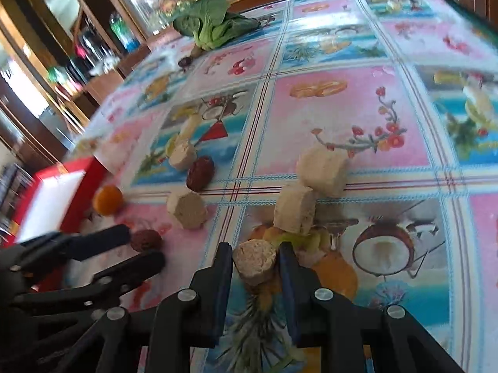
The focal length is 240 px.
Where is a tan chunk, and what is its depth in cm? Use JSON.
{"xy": [254, 257], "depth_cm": 11.3}
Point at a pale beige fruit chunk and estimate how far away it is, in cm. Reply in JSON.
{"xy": [182, 157], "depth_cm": 18.9}
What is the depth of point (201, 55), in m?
0.38
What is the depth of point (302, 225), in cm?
11.7
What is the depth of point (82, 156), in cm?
34.4
